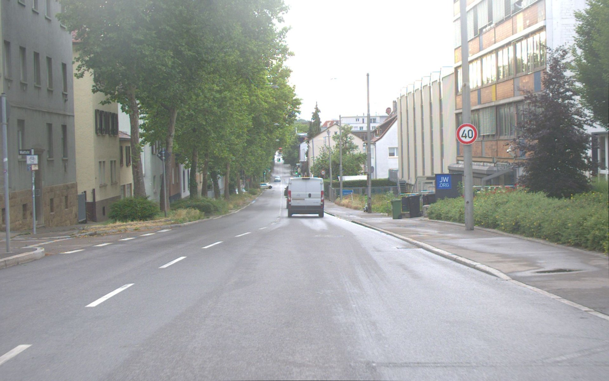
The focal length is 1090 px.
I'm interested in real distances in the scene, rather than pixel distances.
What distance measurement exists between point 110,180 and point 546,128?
109ft

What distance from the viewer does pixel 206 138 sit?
2362 inches

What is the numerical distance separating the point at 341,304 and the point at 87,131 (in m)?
49.6

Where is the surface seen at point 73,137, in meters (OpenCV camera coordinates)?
(-11.16, -2.37, 52.95)

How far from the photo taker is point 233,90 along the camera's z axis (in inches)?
2412

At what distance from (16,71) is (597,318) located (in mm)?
34233

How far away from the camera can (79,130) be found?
176 ft

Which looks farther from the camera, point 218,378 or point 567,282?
point 567,282

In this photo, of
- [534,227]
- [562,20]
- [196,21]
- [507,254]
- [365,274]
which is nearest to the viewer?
[365,274]

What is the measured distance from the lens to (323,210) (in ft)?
199

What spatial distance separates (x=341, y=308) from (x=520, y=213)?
53.4ft

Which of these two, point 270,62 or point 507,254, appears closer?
point 507,254

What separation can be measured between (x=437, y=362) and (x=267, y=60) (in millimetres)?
55325

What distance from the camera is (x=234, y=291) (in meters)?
14.5

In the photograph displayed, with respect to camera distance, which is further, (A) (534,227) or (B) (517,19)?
(B) (517,19)

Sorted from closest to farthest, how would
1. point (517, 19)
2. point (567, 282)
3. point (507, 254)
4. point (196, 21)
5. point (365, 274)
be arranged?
1. point (567, 282)
2. point (365, 274)
3. point (507, 254)
4. point (196, 21)
5. point (517, 19)

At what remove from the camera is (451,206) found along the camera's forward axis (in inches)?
1620

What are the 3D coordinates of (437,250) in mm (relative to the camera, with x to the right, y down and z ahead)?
(2900, 1364, 23258)

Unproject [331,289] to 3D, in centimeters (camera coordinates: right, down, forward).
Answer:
(40, 139, 1473)

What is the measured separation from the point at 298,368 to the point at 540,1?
160 feet

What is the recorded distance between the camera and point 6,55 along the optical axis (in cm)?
3871

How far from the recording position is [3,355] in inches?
369

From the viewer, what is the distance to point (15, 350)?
9.76m
